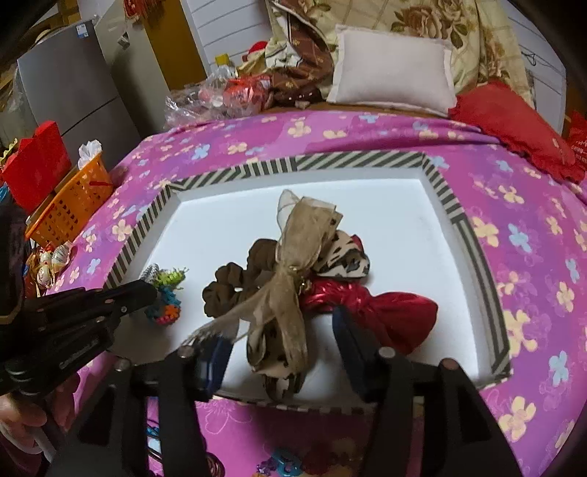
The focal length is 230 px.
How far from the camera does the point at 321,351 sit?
135mm

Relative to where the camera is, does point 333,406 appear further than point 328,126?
No

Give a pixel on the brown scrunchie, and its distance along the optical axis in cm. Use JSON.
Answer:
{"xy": [235, 279], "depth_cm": 16.2}

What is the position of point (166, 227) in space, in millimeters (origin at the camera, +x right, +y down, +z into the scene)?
(-154, -31, 266)

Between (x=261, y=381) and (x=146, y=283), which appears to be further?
(x=146, y=283)

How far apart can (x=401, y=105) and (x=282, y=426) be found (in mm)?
715

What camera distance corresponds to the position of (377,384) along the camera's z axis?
0.063 m

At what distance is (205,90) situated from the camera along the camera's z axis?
0.686 metres

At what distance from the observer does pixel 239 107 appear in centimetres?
62.3

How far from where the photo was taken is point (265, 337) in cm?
10.2

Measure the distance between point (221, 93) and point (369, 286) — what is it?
0.861 m

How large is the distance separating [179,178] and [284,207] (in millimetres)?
309

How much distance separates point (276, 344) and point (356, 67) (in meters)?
0.764

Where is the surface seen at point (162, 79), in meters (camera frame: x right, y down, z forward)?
(-0.770, -1.095, 0.955)

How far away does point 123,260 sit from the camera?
203mm

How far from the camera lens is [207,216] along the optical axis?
256 millimetres

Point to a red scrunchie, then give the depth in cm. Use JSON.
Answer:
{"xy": [385, 308], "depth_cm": 11.8}

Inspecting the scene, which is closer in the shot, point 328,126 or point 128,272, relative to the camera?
point 128,272

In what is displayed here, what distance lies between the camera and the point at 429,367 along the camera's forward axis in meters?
0.066
